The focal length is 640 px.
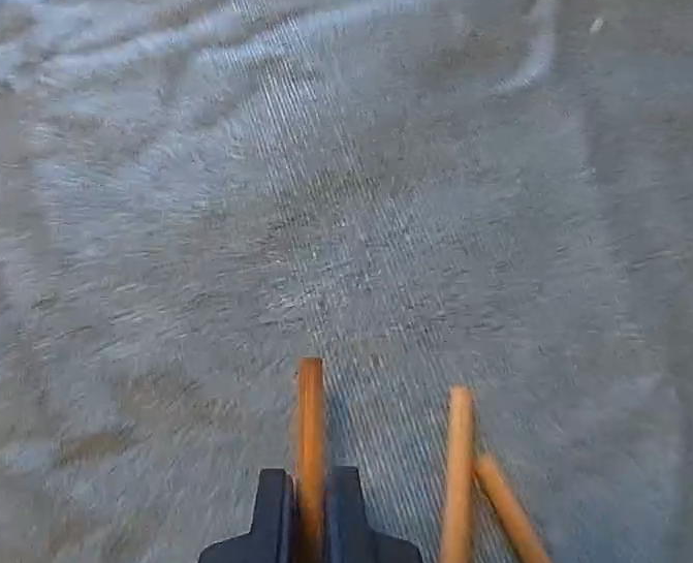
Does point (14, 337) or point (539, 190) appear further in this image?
point (539, 190)

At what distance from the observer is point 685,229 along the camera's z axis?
0.570ft

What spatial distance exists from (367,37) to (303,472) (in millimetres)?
148

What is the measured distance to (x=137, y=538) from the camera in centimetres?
13.2

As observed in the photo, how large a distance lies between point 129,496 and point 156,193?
0.086 m

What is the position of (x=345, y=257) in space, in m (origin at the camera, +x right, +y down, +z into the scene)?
(0.000, -0.006, 0.167)

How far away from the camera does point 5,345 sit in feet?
0.505

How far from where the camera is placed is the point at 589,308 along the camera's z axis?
161mm

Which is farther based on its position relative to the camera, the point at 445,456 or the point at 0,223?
the point at 0,223

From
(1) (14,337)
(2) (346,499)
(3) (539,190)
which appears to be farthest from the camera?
(3) (539,190)

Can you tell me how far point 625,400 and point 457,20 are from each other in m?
0.142

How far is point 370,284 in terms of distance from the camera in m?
0.164

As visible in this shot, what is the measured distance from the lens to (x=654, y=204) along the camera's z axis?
178mm

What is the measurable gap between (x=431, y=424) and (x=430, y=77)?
0.112 meters

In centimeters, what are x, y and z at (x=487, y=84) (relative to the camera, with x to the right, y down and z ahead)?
(4.7, -6.5, 19.8)

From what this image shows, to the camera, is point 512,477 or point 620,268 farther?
point 620,268

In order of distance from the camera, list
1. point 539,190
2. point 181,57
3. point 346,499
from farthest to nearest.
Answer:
1. point 181,57
2. point 539,190
3. point 346,499

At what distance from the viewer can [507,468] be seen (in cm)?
14.2

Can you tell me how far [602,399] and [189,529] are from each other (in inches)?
4.16

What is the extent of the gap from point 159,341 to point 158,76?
96 millimetres

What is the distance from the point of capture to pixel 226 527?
0.134 m

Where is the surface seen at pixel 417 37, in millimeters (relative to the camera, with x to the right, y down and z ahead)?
(25, -84, 207)

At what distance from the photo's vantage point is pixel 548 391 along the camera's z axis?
0.494 feet
